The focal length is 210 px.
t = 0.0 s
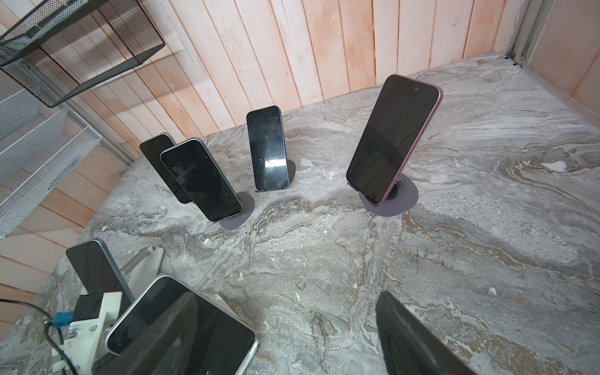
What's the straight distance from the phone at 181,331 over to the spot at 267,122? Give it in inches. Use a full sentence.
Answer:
Measured point to point, the phone at 181,331 and the spot at 267,122 are 14.0 inches apart.
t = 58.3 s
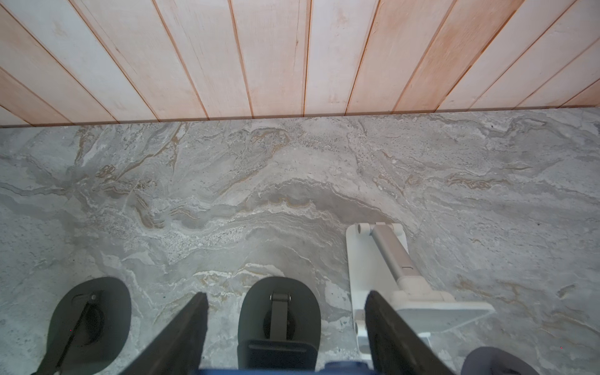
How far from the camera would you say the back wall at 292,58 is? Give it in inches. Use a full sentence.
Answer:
The camera sees the back wall at 292,58 at a depth of 9.6 inches.
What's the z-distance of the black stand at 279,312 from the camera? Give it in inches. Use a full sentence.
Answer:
Along the camera's viewing axis, the black stand at 279,312 is 7.9 inches out.
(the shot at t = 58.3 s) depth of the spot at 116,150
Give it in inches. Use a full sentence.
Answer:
The estimated depth of the spot at 116,150 from the camera is 11.4 inches.
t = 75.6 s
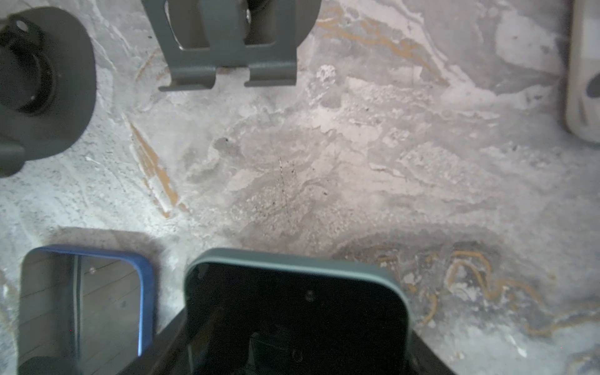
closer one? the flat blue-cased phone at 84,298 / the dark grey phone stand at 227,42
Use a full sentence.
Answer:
Comparing the flat blue-cased phone at 84,298 and the dark grey phone stand at 227,42, the smaller distance from the camera belongs to the dark grey phone stand.
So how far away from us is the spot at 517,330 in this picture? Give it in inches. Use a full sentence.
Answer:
The distance between the lens and the spot at 517,330 is 3.5 inches.
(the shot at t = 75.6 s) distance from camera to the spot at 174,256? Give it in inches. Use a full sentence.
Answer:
The camera's distance to the spot at 174,256 comes out to 4.3 inches.
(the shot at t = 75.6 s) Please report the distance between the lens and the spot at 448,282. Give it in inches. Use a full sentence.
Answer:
In camera coordinates, the spot at 448,282 has a depth of 3.7 inches.
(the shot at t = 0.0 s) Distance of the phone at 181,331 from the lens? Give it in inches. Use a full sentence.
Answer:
Relative to the camera, the phone at 181,331 sits at a depth of 3.1 inches.
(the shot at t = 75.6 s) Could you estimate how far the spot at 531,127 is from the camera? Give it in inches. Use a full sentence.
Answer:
The spot at 531,127 sits 3.6 inches from the camera.
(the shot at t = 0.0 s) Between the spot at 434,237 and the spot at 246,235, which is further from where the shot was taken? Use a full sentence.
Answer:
Measured from the camera, the farther of the spot at 246,235 and the spot at 434,237 is the spot at 246,235.
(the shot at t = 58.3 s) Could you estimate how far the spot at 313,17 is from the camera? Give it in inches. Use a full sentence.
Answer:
Relative to the camera, the spot at 313,17 sits at a depth of 8.1 inches.
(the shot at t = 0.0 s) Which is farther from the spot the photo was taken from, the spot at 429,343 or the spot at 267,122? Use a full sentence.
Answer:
In terms of distance to the camera, between the spot at 429,343 and the spot at 267,122 the larger belongs to the spot at 267,122.
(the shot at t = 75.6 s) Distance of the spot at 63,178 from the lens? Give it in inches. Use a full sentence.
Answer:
The spot at 63,178 has a depth from the camera of 4.7 inches.
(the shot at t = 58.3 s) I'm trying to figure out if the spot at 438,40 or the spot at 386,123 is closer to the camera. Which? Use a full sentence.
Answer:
Comparing the spot at 438,40 with the spot at 386,123, the nearer to the camera is the spot at 438,40.
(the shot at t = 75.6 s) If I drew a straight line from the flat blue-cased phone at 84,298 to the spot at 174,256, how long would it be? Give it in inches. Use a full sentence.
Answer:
Taking depth into account, the flat blue-cased phone at 84,298 and the spot at 174,256 are 2.0 inches apart.
